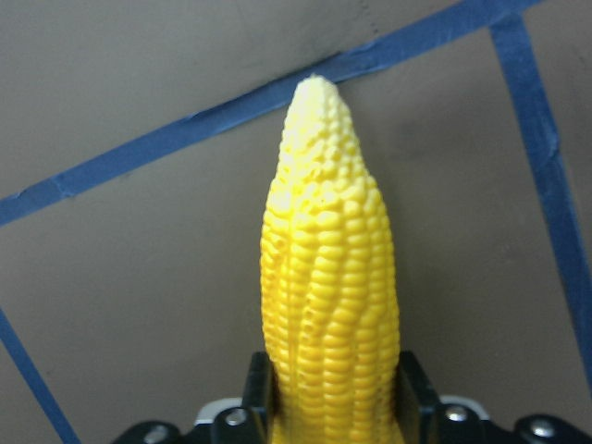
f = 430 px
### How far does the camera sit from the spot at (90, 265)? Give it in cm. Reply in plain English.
I'd say 18.2 centimetres.

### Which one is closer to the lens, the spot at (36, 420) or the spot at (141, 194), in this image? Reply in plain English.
That would be the spot at (141, 194).

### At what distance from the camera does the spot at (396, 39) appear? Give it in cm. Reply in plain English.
Estimated at 14.1 centimetres.

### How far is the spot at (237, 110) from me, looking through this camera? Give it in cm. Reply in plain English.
Roughly 15.5 centimetres from the viewpoint.

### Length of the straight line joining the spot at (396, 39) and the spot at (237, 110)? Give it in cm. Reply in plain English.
My estimate is 6.0 centimetres.

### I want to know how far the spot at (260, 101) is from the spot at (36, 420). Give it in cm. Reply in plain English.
Just about 19.4 centimetres.

